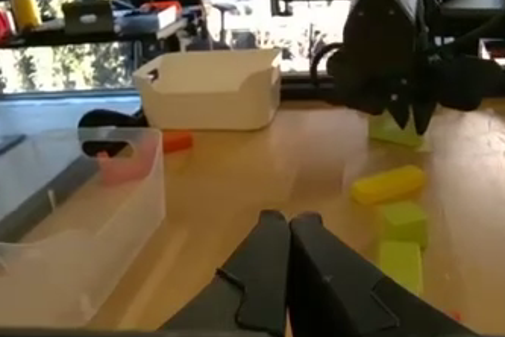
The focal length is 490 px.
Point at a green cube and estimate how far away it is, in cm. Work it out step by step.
Location: (404, 220)
Edges: (376, 225), (426, 225)
Size in pixels = 426 - 376 = 50 px
Actual size ~ 3.9 cm
Distance = focal length * actual size / size in pixels = 490 * 3.9 / 50 = 38.2 cm
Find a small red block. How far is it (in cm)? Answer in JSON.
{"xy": [178, 138], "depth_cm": 63.7}
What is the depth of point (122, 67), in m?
3.423
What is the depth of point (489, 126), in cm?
60.9
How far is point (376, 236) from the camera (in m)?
0.415
